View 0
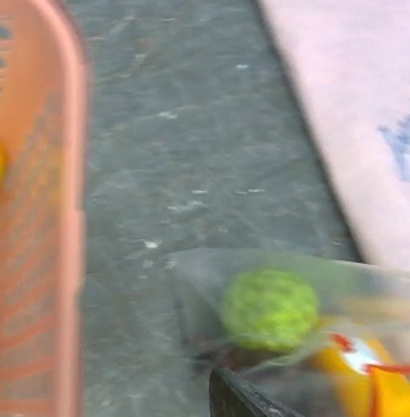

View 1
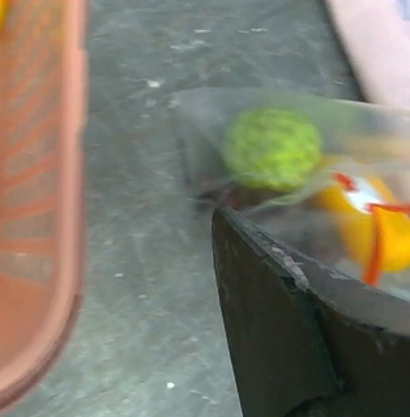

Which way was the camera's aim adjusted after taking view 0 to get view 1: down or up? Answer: Down
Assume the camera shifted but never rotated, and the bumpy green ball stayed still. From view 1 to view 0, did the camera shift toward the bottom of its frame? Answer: No
